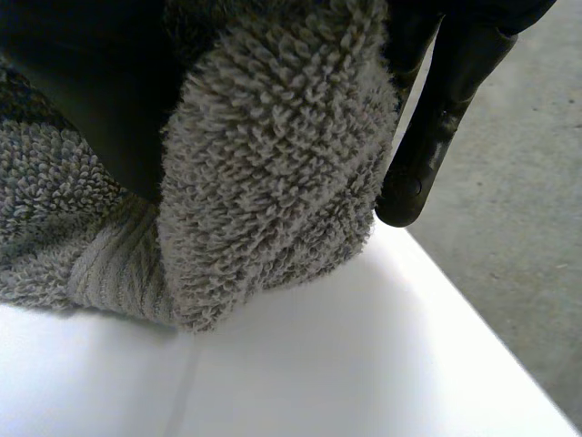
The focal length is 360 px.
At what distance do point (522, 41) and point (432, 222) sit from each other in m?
0.267

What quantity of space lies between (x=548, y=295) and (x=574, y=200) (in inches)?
6.85

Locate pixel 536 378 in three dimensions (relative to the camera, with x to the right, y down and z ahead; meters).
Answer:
(0.481, 0.314, 0.684)

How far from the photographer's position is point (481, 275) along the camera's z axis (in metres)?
0.594

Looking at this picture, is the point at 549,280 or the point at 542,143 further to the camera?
the point at 549,280

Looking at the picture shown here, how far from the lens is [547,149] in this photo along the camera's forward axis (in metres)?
0.516

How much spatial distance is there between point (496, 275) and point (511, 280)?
0.030 meters

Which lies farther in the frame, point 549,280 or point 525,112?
point 549,280

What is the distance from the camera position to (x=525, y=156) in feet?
1.702

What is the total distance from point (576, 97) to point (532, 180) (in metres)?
0.122

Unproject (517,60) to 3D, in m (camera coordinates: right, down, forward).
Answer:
(0.305, -0.205, 0.470)

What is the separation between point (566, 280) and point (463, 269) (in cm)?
18.7

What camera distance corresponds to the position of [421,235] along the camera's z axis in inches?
22.14

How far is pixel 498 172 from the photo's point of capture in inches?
20.76

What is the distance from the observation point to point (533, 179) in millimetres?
532

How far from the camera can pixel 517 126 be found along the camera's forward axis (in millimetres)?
502

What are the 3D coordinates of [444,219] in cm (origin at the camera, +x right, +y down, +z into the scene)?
(24.2, 0.7, 55.4)

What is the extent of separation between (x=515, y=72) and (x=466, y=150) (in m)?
0.116

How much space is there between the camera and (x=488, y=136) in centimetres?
50.6

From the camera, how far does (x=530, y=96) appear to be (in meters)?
0.487
